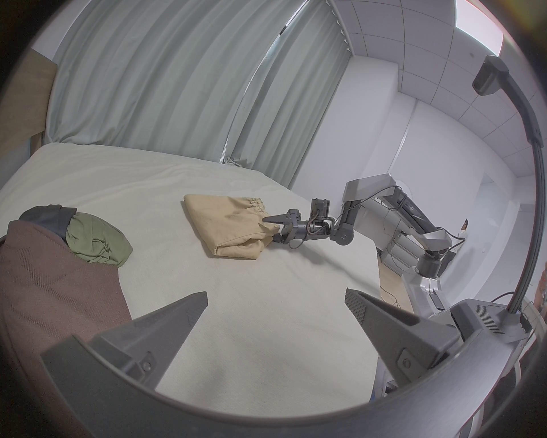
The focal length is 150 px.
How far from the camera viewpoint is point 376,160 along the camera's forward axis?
7.022 feet

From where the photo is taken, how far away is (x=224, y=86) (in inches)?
34.73

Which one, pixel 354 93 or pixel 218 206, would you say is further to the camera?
pixel 354 93

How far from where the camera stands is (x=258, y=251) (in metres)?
0.358

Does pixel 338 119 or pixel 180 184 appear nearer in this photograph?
pixel 180 184

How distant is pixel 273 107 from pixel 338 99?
4.178 feet

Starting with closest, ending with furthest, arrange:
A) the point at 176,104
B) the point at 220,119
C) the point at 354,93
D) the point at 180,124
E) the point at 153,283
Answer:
the point at 153,283
the point at 176,104
the point at 180,124
the point at 220,119
the point at 354,93

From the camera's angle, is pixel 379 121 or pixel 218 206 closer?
pixel 218 206

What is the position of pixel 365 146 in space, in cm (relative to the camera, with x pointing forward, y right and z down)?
(174.0, 130.4, -102.1)

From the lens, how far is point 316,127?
1949 millimetres

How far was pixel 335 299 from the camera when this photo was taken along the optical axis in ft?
1.083

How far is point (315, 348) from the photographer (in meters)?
0.198

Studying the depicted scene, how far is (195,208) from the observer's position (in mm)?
377

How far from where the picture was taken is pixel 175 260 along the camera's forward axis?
24.3cm

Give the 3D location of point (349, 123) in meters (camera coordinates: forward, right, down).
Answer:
(1.769, 1.104, -1.401)

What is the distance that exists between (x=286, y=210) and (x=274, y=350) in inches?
26.15

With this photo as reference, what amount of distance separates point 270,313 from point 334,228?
0.292 meters

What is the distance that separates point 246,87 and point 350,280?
1.540 metres

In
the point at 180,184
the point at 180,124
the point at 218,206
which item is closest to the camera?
the point at 218,206

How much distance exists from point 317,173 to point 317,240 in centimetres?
178.9

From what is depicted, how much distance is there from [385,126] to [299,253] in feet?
9.872

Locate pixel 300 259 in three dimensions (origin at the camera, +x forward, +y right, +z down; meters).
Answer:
(0.431, 0.081, 0.122)

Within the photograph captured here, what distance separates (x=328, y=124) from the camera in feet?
6.278
